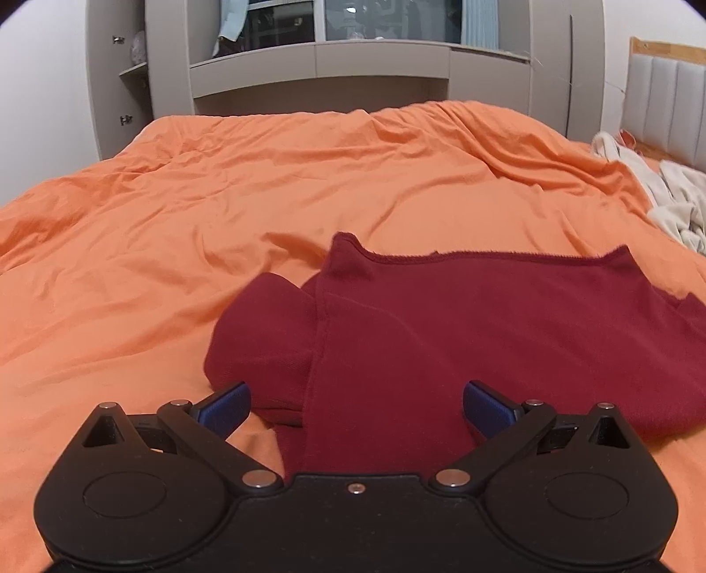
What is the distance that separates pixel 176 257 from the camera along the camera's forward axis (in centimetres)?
38.5

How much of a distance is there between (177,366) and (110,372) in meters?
0.060

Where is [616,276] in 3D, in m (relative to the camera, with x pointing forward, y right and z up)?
(0.313, 0.318, 0.034)

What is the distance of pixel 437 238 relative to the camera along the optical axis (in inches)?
16.41

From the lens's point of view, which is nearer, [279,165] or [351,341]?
[351,341]

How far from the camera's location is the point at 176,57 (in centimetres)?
119.1

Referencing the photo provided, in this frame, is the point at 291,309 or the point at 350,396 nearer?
the point at 350,396

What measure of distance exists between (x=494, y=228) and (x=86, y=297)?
0.571 metres

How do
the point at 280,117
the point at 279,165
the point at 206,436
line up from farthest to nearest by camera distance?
the point at 280,117, the point at 279,165, the point at 206,436

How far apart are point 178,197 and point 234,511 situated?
718mm

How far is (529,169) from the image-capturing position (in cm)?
67.1

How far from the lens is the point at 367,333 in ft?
0.735

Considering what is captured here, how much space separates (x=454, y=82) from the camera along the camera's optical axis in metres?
1.368

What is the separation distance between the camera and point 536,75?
4.209 feet

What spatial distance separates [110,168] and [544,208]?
104.0 centimetres

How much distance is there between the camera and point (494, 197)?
542 mm

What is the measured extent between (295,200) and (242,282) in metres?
0.226

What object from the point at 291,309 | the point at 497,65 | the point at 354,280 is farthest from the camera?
the point at 497,65

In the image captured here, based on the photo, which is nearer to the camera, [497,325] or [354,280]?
[497,325]

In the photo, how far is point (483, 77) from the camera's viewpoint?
133.6 cm

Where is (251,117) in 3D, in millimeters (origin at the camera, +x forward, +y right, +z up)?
(972, -366, 646)

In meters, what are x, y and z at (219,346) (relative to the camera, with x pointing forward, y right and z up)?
(0.214, -0.095, -0.030)

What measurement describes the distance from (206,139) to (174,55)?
0.955 metres
